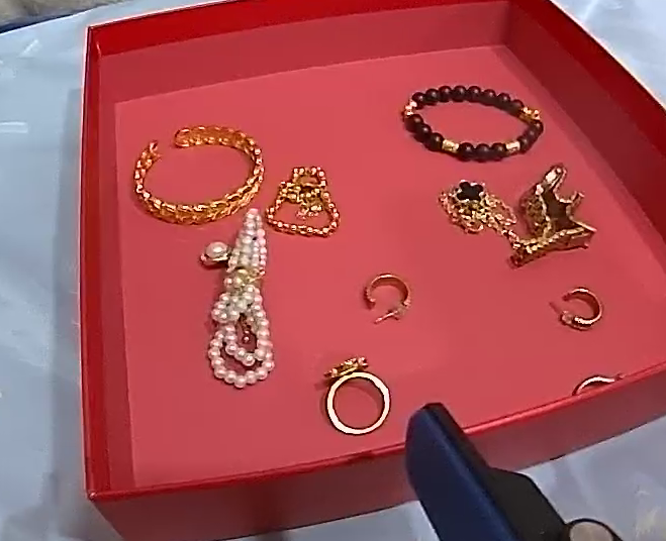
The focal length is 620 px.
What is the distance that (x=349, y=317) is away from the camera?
8.94 inches

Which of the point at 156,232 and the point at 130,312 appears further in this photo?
the point at 156,232

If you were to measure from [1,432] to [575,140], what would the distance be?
28.7cm

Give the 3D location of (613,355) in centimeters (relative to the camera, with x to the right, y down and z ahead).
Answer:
(10.9, 3.3, 22.0)

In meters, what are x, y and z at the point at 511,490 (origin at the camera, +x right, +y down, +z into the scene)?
(0.029, 0.033, 0.090)

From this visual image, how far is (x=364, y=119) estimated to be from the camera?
30.2 centimetres

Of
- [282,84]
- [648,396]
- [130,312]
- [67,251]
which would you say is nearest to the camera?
[648,396]

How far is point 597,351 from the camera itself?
221 mm

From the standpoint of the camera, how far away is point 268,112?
30.4cm

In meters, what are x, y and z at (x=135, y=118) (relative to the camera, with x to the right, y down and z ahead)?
(-0.099, -0.078, 0.300)

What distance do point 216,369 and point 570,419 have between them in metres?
0.12

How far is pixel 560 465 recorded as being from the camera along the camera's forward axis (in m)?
0.19

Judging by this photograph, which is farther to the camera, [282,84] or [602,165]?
[282,84]

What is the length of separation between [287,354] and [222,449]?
1.65 inches

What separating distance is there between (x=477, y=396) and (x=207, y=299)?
0.10m

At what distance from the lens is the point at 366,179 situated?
0.28 metres

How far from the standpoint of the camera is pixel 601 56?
0.27m

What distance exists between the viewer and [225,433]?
19.3 centimetres

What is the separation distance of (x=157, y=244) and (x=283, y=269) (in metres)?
0.05

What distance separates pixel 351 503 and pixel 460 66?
254 millimetres

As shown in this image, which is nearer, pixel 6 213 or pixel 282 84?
pixel 6 213

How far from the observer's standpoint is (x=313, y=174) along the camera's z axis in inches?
10.75

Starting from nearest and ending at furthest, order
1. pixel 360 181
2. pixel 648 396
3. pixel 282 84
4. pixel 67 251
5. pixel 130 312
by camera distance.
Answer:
pixel 648 396 → pixel 130 312 → pixel 67 251 → pixel 360 181 → pixel 282 84
